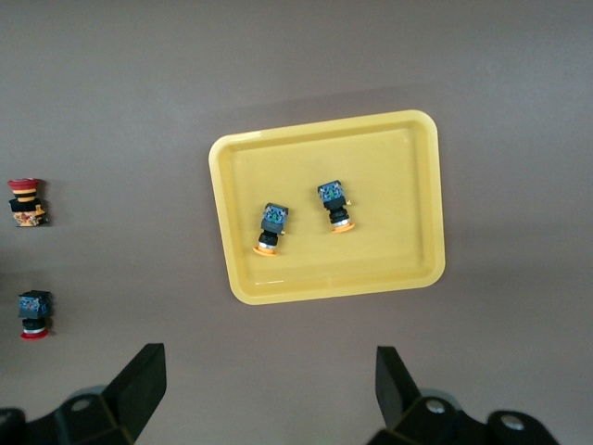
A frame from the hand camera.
What is the direct line distance between pixel 227,53 and the yellow tray at 399,185 in cm?
=> approximately 32.5 centimetres
Estimate the distance between the camera and pixel 359,318. [cm]
=> approximately 59.3 centimetres
What's the camera's distance to the yellow tray at 399,185 in cm?
=> approximately 54.9 centimetres
In this picture, how far from the camera is pixel 557,144 in cm?
=> approximately 52.4 centimetres
How far does the camera sit from pixel 445,164 in cm?
=> approximately 53.9 centimetres
So how far is pixel 304,302 from pixel 557,144 in cm?
=> approximately 45.3 centimetres
Need depth of pixel 304,302 from the camera. [cm]
=> approximately 59.3 centimetres
Depth reading at pixel 365,336 in cm?
=> approximately 59.8 centimetres
